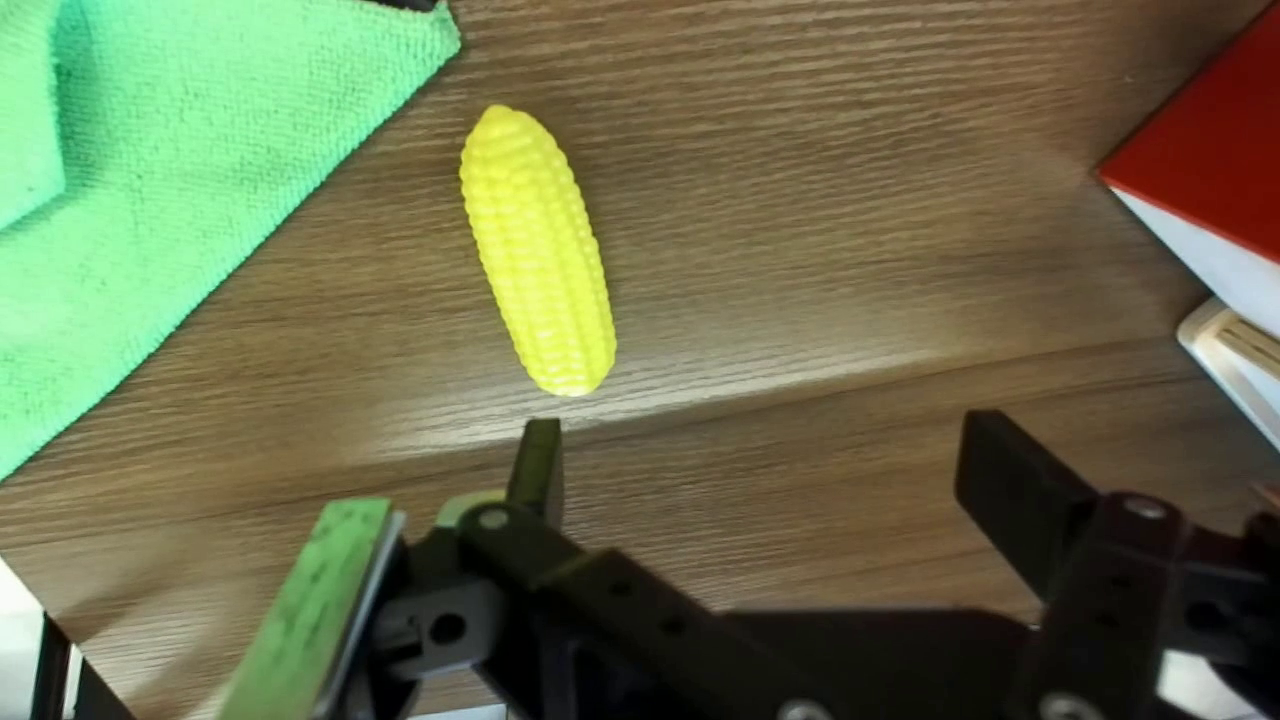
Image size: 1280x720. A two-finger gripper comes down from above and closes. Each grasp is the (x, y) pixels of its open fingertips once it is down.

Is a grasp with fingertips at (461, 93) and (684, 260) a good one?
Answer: No

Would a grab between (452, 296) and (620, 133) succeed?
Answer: Yes

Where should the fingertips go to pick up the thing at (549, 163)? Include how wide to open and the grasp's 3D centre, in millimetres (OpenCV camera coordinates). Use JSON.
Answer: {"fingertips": [[459, 270], [631, 229]], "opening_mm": 56, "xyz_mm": [-30, -35, 230]}

